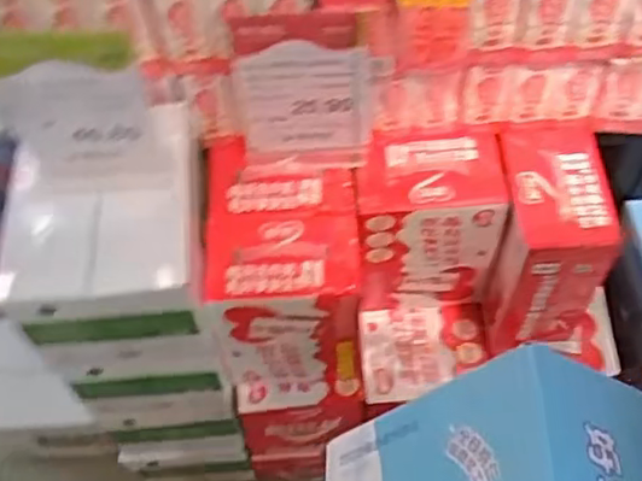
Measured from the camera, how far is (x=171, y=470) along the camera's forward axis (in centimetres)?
131.6

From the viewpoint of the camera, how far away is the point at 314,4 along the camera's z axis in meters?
0.807

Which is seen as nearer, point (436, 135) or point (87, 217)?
point (87, 217)

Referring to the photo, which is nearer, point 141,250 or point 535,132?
point 141,250

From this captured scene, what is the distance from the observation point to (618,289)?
1.237 metres

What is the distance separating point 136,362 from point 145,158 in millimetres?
252

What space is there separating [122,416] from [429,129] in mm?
587

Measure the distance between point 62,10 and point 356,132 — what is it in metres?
0.374

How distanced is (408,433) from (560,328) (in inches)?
31.81

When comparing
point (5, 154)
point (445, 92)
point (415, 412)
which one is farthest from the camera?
point (5, 154)

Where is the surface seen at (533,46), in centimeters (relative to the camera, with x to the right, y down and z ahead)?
(24.3, -22.1, 87.9)

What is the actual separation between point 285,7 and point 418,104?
0.749 ft

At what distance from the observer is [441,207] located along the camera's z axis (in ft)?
3.144

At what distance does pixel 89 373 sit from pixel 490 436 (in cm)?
76.1

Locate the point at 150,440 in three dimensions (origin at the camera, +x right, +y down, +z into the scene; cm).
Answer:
(-25.8, 30.3, 117.5)

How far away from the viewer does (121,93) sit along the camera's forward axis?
2.553 ft

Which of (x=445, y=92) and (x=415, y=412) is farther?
(x=445, y=92)

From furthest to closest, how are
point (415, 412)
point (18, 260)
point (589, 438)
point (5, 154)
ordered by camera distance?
point (5, 154)
point (18, 260)
point (415, 412)
point (589, 438)

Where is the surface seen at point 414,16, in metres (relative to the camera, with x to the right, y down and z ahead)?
(0.100, -0.239, 0.826)

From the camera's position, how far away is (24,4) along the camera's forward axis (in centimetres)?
80.9

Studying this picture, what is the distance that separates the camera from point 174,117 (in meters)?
0.959

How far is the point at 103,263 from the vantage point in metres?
0.814

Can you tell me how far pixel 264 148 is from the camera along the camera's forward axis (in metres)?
0.989
